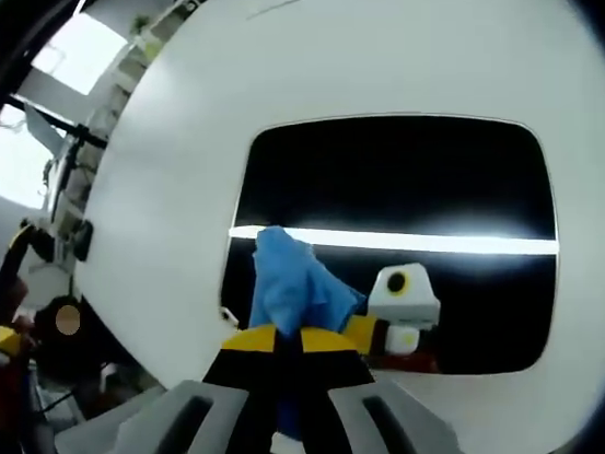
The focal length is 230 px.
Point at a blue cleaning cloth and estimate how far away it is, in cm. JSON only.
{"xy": [299, 294], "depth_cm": 10.4}
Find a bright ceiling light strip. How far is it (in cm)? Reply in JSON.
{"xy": [318, 236], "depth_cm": 13.8}
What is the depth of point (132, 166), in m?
0.33
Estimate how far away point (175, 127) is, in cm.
28.2
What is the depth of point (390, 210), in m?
0.12
